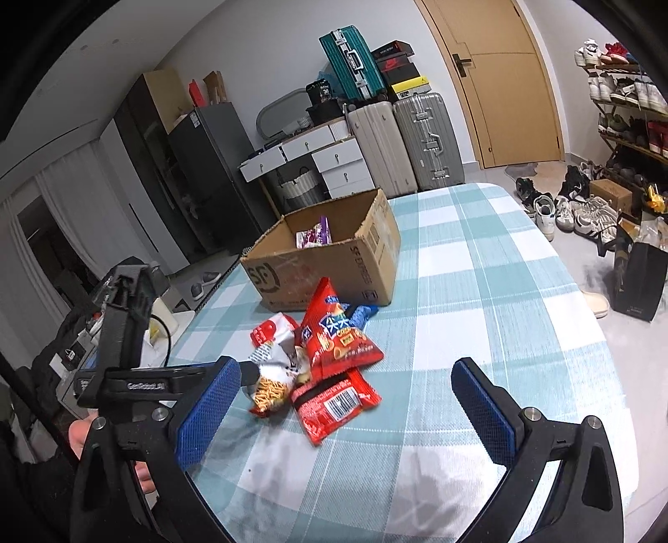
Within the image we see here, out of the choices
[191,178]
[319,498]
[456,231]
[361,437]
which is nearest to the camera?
[319,498]

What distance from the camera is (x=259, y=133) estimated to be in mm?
2163

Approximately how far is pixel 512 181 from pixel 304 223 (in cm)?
195.2

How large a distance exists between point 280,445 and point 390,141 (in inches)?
76.69

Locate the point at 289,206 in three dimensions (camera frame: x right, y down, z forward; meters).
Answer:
(-0.523, -0.759, 2.268)

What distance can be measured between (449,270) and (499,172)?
218.3 cm

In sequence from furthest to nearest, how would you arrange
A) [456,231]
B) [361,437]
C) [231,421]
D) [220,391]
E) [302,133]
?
[302,133] → [456,231] → [231,421] → [361,437] → [220,391]

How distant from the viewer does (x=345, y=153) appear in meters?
1.807

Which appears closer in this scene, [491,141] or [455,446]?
[455,446]

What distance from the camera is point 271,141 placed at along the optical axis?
6.518ft

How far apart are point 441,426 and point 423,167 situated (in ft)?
6.288

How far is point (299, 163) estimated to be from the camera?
2.106 meters

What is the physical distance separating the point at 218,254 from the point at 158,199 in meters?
1.137

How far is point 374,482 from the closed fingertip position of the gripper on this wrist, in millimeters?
137

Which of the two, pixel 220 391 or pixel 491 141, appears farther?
pixel 491 141

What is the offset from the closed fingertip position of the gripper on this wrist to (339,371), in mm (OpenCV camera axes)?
(-7, 45, 115)

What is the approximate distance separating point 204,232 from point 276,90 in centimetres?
178.5

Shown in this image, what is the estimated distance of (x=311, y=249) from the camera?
1.080 ft

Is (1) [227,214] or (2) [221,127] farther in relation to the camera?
(1) [227,214]

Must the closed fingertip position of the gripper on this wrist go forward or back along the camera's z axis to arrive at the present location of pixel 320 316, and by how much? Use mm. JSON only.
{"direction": "forward", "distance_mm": 125}

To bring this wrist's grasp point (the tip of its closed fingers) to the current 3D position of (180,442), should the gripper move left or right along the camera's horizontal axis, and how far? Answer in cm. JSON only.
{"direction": "left", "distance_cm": 5.0}

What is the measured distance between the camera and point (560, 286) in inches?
9.56

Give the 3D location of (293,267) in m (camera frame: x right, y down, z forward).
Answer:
(-0.074, -0.030, 0.359)

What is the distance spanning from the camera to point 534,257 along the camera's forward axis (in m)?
0.302

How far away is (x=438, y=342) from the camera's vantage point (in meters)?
0.270

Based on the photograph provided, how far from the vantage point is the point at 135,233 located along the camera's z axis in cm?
274.7

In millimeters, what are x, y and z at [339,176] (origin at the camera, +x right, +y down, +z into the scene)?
(-56, -912, 1960)
